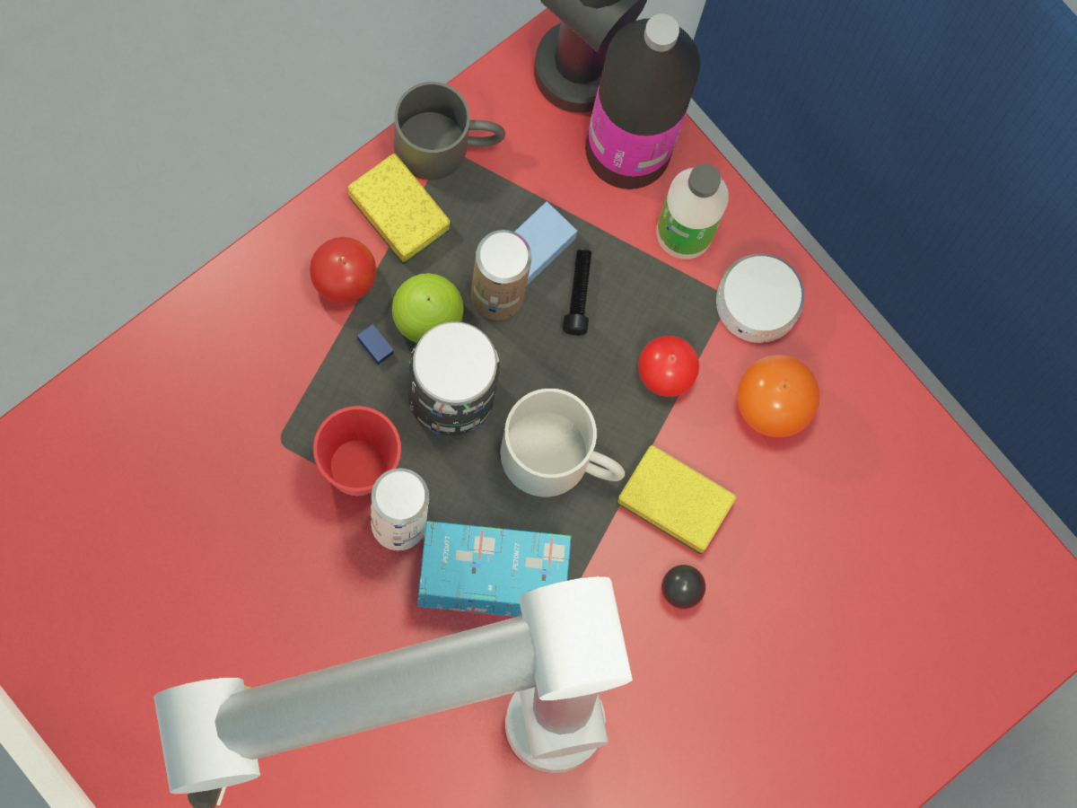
Does the box at (546, 237) fall at a range of less than 4 meters from the camera? -> yep
Does the mug at (437, 130) fall at a range of less than 3.3 meters from the camera? -> yep
Does the jar at (452, 378) fall at a range of less than 1 meter from the camera? -> nope
Does the point at (396, 54) fall at a range of less than 2 meters from the camera? -> nope
Does the point at (282, 721) fall at a range of less than 3.1 meters from the camera? -> yep
Does the point at (336, 264) fall at a range of less than 1.8 meters from the camera? -> nope
distance the mug at (437, 130) and the jar at (452, 378)
Round it. -> 0.3 meters
